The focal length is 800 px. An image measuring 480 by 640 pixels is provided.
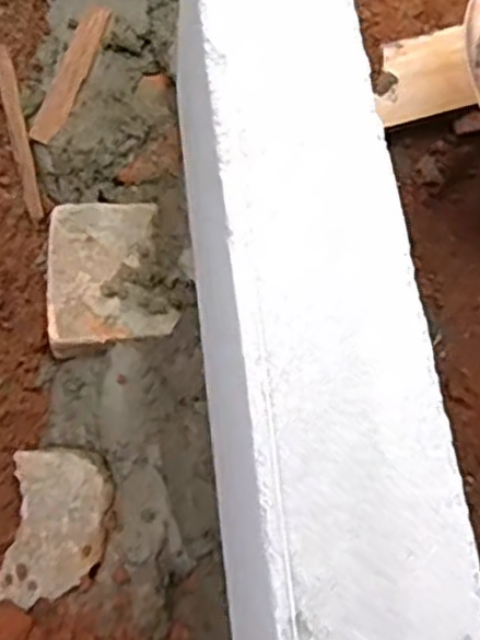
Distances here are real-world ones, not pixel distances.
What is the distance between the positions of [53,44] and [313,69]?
330 millimetres

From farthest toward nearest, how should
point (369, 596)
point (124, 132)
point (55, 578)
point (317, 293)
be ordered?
point (124, 132), point (55, 578), point (317, 293), point (369, 596)

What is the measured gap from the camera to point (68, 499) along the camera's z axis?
52.2cm

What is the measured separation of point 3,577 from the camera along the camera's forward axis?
1.692ft

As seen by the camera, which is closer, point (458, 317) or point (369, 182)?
point (369, 182)

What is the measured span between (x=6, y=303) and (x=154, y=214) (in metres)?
0.12

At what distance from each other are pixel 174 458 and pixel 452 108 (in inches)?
14.94

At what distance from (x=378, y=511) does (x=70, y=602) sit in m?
0.28

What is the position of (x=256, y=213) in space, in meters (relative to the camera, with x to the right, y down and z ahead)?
(0.007, -0.044, 0.325)

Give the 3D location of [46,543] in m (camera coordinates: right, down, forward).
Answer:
(-0.119, 0.134, 0.519)

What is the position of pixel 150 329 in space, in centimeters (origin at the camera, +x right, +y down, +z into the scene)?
(-6.1, 0.5, 55.0)

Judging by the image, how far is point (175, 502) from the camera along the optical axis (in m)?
0.51

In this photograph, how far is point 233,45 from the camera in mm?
348

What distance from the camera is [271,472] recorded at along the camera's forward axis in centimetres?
29.6

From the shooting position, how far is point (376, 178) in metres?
0.34

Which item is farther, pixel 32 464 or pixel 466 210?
pixel 466 210

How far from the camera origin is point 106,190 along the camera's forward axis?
593 millimetres

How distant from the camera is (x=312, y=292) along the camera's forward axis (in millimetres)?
318

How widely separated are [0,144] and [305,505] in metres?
0.40

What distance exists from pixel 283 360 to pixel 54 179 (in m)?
0.34

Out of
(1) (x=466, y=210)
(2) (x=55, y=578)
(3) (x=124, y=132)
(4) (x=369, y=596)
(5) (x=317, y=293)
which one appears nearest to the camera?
(4) (x=369, y=596)

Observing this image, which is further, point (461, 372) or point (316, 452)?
point (461, 372)

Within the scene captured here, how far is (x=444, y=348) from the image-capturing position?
63.5 cm
